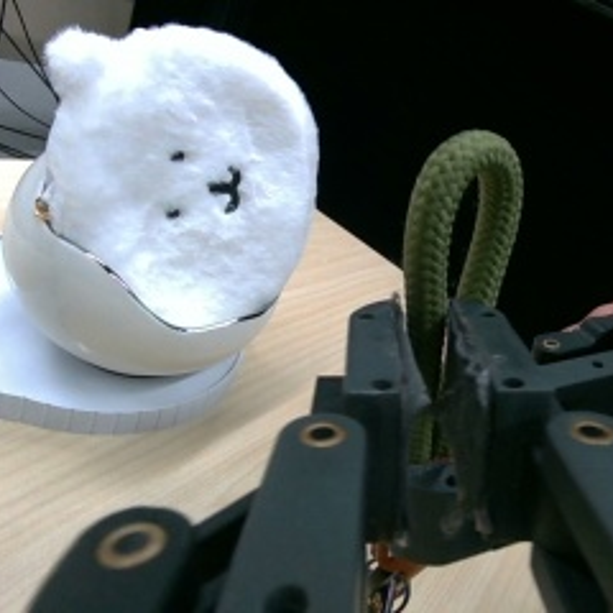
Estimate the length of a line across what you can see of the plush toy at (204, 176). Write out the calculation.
True size: about 12.3 cm
Edges: (47, 176), (315, 176)
Size in the image = 315 - 47 = 268 px
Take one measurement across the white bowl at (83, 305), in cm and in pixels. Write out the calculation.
True size: about 11.3 cm
Edges: (7, 225), (224, 359)
Size in the image = sqrt((224 - 7)^2 + (359 - 225)^2) = 255 px
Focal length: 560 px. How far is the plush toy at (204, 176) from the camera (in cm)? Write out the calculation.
Depth = focal length * true size / size in the image = 560 * 12.3 / 268 = 25.7 cm
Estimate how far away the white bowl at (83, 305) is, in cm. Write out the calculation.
Depth = focal length * true size / size in the image = 560 * 11.3 / 255 = 24.8 cm
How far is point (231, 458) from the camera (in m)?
0.290
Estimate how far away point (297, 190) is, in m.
0.287
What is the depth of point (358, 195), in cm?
116.3
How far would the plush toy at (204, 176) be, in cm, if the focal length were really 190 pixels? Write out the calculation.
Depth = focal length * true size / size in the image = 190 * 12.3 / 268 = 8.7 cm
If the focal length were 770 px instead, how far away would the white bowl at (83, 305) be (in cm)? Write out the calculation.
Depth = focal length * true size / size in the image = 770 * 11.3 / 255 = 34.1 cm
